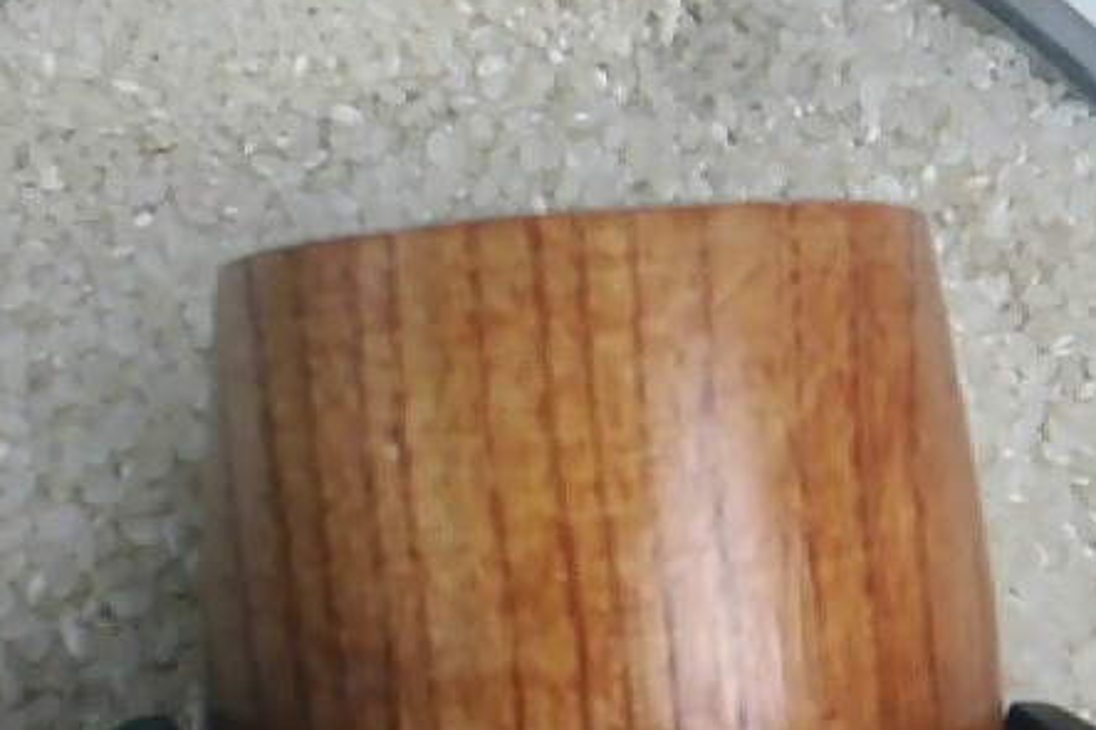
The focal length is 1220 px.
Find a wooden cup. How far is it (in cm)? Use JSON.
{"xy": [597, 657], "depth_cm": 8.8}
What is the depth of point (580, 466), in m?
0.09
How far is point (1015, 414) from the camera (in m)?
0.16
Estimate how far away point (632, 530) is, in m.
0.09
